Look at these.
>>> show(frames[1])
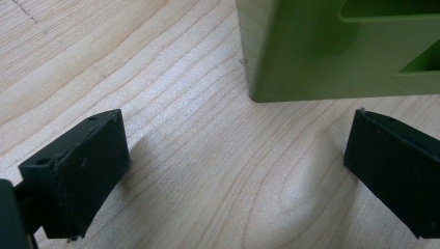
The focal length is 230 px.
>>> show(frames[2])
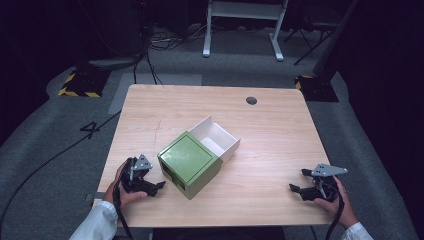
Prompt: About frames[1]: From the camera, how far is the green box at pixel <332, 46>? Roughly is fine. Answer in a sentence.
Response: I'd say 3 inches.

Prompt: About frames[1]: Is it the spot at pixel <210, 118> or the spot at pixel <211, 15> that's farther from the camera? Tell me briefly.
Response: Probably the spot at pixel <211, 15>.

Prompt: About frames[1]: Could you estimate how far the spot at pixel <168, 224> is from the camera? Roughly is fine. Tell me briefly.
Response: Looks like 3 inches.

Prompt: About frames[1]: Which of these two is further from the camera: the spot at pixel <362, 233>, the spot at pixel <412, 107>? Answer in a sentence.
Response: It would be the spot at pixel <412, 107>.

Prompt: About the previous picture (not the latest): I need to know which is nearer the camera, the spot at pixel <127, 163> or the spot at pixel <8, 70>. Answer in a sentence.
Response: The spot at pixel <127, 163> is the nearer one.

